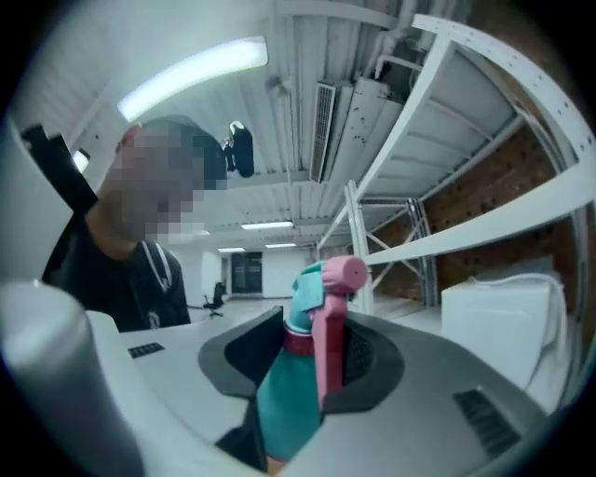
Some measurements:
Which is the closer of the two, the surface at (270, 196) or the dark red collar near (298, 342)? the dark red collar near (298, 342)
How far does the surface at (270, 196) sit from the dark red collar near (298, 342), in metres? 2.912 metres
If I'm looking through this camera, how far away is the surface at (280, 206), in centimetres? 326.7 centimetres
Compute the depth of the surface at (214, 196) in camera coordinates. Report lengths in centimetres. 249.5 centimetres
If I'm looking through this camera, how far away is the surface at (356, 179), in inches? 72.9 inches
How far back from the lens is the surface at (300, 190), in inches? 104.3 inches
